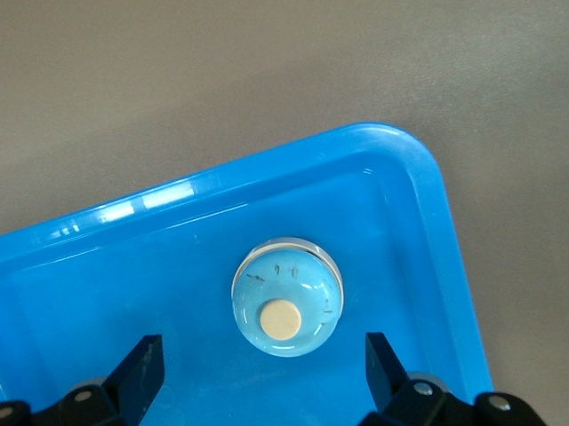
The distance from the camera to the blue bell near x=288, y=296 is 168mm.
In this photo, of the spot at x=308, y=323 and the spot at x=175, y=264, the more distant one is the spot at x=175, y=264.
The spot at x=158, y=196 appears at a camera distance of 174mm.
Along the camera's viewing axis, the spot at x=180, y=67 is 196mm out.
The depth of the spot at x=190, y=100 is 199mm.
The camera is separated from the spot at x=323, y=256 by 189mm.
